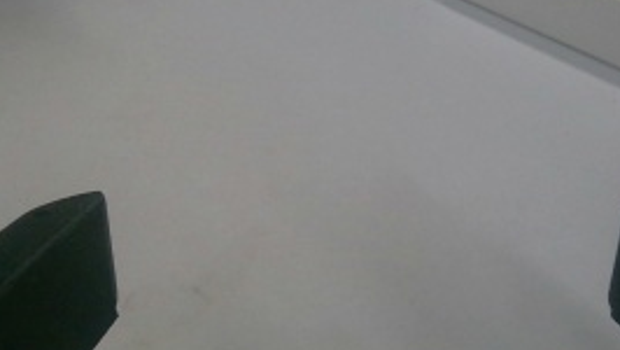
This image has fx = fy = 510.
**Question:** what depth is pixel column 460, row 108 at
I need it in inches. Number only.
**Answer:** 8.8

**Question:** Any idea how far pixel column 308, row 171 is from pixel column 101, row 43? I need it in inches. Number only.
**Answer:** 6.1

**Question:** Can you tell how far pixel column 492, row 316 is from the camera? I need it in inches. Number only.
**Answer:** 6.1

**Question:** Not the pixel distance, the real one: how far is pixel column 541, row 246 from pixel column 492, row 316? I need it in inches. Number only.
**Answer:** 1.3

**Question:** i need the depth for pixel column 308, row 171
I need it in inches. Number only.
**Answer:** 7.9

